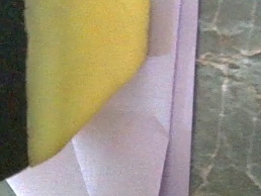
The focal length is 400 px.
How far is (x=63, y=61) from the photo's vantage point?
5.3 centimetres

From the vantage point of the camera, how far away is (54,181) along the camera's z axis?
0.315 feet

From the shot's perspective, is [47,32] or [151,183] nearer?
[47,32]

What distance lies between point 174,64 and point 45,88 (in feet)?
0.117

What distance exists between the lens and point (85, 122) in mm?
61

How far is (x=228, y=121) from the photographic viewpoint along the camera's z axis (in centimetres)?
7.8

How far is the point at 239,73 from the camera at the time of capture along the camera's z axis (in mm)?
76

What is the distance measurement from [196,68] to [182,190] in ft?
0.083

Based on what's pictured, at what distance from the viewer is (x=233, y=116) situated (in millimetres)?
77

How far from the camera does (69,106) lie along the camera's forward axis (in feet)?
0.182

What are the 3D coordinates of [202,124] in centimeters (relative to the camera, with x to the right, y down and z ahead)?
(1.4, 0.5, 8.0)

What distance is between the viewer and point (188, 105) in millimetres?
80

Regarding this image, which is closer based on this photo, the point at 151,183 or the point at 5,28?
the point at 5,28

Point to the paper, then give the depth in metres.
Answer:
[136,133], 0.086 metres

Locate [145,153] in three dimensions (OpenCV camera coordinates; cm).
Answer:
(0.3, 1.2, 8.5)

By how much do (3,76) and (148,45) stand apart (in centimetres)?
4.0
